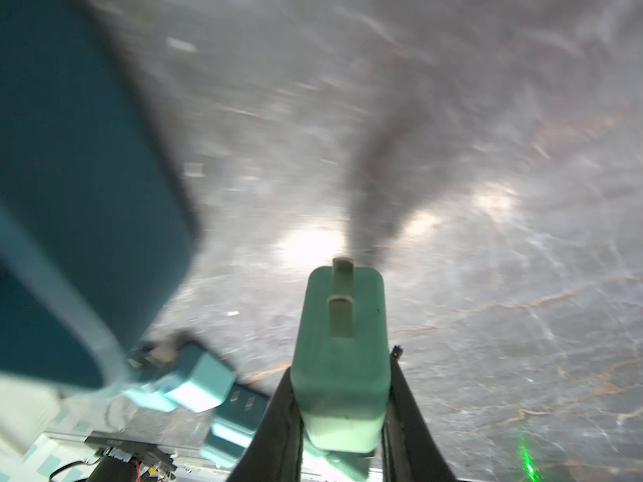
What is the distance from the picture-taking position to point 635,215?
90mm

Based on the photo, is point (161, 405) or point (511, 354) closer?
point (511, 354)

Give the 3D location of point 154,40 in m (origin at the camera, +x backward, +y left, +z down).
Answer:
(-0.105, 0.063, -0.070)

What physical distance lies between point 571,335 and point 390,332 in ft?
0.285

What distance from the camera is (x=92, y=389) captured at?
0.129m

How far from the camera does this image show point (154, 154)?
129 millimetres

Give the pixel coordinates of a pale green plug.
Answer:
(342, 359)

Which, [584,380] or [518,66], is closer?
[518,66]

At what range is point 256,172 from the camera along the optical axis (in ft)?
0.404

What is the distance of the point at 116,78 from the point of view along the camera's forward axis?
4.43 inches

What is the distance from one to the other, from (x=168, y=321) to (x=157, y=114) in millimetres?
149

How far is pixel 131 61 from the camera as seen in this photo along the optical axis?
0.365 feet

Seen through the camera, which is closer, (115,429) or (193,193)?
(193,193)

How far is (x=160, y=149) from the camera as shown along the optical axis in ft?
0.426

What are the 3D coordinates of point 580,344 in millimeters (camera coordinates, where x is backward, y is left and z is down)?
(-125, -127, 48)

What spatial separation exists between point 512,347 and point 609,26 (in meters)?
0.130

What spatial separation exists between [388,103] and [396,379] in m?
0.088

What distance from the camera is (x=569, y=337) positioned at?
0.409 feet
